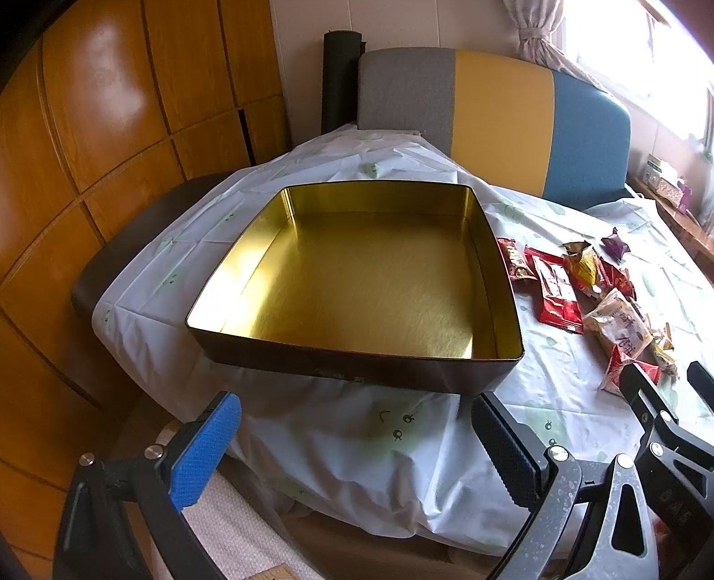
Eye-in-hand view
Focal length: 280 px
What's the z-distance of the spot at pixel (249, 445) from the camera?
18.8cm
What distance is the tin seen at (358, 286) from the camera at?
29.9cm
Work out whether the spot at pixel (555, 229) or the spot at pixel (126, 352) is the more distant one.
The spot at pixel (555, 229)
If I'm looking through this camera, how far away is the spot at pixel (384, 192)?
38.4cm
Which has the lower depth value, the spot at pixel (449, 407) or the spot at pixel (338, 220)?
The spot at pixel (449, 407)
